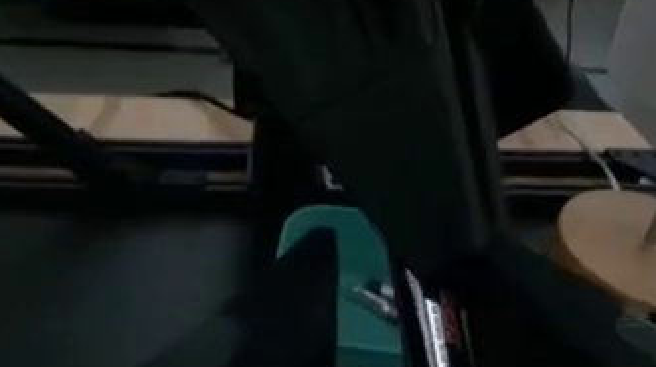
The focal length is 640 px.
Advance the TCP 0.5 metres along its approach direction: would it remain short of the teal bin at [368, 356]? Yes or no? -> No.
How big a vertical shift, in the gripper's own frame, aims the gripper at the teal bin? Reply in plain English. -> Viewed through the wrist-mounted camera, the teal bin is displaced vertically from the gripper's boresight by 0.206 metres down.
